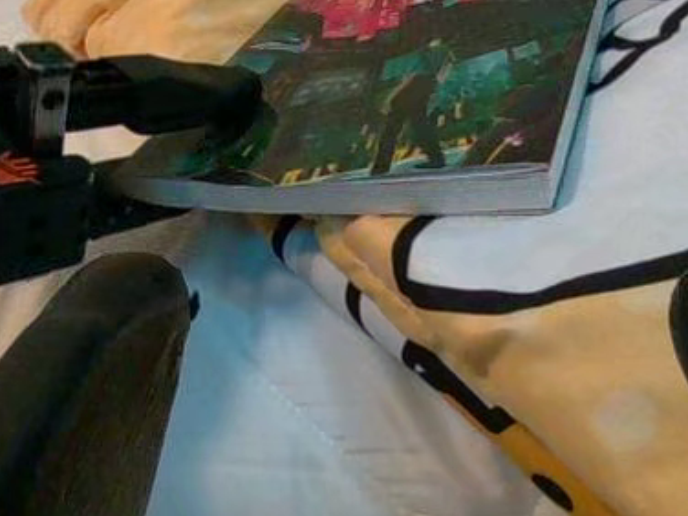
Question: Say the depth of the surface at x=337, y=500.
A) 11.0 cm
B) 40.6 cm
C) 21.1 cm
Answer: C)

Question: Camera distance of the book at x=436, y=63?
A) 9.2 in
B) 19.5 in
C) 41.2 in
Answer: A)

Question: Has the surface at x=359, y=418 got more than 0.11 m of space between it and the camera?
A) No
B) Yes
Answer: B)

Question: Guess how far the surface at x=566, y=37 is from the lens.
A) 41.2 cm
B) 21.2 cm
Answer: B)

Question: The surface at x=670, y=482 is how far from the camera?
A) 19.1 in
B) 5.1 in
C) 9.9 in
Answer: B)

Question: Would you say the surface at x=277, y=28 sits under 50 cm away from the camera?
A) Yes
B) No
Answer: A)

